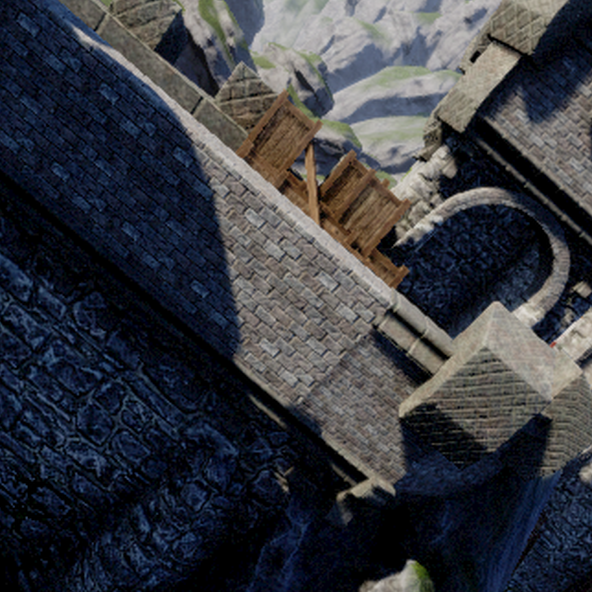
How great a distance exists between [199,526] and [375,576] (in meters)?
3.68

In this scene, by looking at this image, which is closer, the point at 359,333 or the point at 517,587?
the point at 359,333

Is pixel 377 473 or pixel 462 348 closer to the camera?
pixel 462 348

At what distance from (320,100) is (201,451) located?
236 ft

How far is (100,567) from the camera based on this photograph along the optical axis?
10.8 metres

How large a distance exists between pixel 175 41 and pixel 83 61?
5.12m

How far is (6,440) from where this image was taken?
1162 cm

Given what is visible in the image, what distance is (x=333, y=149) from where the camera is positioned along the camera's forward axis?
228ft

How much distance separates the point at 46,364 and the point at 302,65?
70.4 m

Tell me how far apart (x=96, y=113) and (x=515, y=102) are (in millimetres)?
8199

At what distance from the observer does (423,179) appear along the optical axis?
531 inches

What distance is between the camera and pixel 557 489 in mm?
25189

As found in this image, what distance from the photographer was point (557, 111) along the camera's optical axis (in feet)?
40.6

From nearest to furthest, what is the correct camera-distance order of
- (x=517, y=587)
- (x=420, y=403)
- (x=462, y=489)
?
(x=420, y=403), (x=462, y=489), (x=517, y=587)

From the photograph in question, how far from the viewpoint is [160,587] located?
35.2ft

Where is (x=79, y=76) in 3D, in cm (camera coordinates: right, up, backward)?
(-338, 337, -932)

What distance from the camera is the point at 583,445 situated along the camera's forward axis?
11.3 metres

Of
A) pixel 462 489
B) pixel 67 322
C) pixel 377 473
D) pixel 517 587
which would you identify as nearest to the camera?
pixel 377 473

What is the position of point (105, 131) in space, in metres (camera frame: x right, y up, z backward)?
(-3.04, 2.57, -9.45)

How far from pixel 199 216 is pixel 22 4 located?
13.5 feet

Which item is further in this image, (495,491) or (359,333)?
(495,491)

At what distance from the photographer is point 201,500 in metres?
10.7

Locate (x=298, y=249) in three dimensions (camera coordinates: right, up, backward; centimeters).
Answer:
(2, 70, -943)
